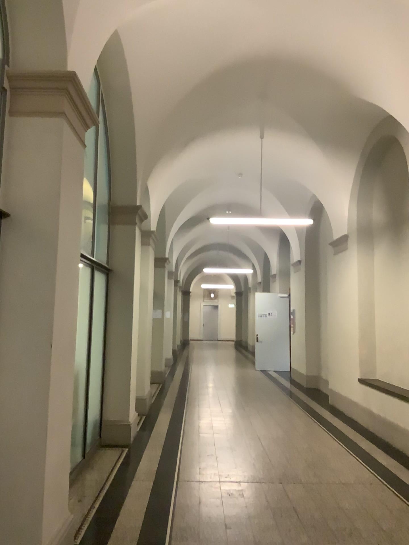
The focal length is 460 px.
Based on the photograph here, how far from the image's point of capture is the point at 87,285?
4.86 meters

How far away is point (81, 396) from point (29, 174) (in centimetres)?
269

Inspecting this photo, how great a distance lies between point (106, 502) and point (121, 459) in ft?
3.25

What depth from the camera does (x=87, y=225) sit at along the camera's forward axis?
4.69 m

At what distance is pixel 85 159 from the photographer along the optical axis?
3.31 meters

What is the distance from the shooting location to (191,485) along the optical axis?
4199 millimetres

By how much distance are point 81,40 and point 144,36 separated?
1.94 metres

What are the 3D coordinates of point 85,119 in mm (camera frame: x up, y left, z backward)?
(995, 799, -3076)

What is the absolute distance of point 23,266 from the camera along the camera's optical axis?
268cm

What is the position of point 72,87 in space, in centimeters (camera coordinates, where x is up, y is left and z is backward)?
(113, 82, -286)

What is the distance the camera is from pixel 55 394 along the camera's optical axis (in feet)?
8.67

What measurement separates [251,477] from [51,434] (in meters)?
2.53

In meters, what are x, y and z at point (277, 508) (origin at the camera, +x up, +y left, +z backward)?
(-2.00, -0.60, -3.76)

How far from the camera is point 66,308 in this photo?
2746mm

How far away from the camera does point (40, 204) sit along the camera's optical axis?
271cm

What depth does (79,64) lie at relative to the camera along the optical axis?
2.90 metres

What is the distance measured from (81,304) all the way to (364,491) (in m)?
3.27
